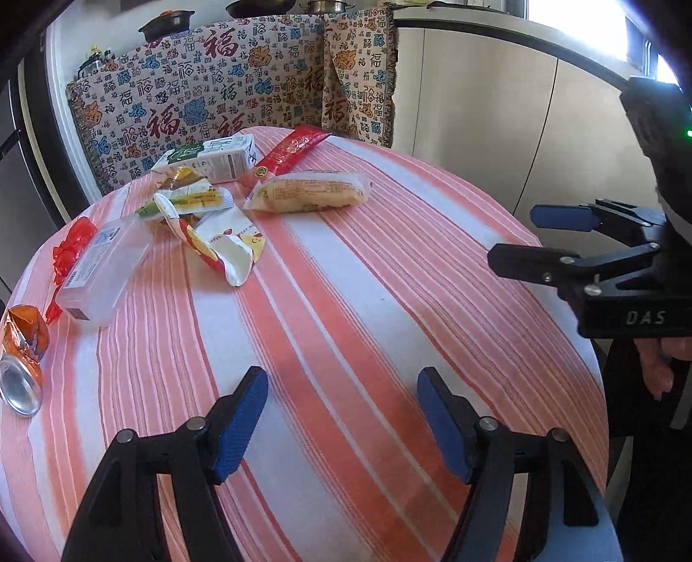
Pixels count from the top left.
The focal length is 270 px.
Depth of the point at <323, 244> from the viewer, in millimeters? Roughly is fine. 172 mm, roughly.
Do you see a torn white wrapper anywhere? Yes.
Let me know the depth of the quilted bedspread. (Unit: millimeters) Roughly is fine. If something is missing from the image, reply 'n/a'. n/a
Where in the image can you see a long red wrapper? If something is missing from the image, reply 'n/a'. <289, 151>
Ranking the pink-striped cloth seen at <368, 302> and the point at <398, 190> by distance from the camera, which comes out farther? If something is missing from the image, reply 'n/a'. The more distant is the point at <398, 190>.
